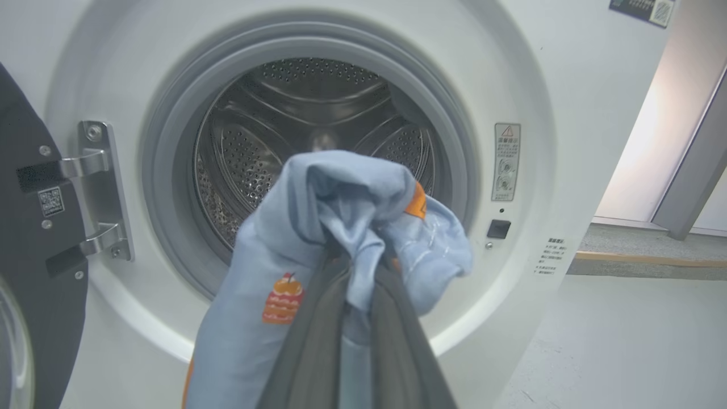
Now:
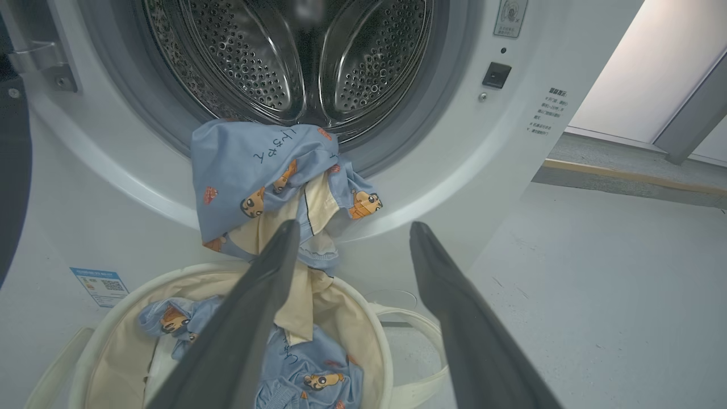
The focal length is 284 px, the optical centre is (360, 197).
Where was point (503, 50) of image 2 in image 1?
[501, 210]
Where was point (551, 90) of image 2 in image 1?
[550, 239]
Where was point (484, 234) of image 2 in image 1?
[508, 364]
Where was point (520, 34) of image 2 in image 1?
[514, 198]
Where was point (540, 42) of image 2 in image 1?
[533, 203]
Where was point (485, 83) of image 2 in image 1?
[489, 235]
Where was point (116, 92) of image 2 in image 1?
[166, 260]
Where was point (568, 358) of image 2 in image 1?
out of view
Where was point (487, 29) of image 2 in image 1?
[486, 197]
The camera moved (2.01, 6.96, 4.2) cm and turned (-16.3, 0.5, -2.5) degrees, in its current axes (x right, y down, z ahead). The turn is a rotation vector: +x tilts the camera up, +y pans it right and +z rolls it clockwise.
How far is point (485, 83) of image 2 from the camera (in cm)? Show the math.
Match in image 1: (489, 235)
Lens distortion: small
Without the rotation = (489, 235) rotated by (16.3, -0.5, 2.5) degrees = (486, 159)
Disparity in y = 159 - 83 = 76 px
Pixels from centre = 159 - 197 = -38 px
Depth = (focal length · move down - pixels from centre · move ahead) / disparity = (284 · 6.96 - (-38) · 4.2) / 76 = (1976.64 - (-159.6)) / 76 = 2136.24 / 76 = 28.1 cm
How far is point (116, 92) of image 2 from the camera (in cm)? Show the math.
Match in image 1: (166, 260)
Lens distortion: too large to triangulate
Estimated depth ≈ 25.5 cm
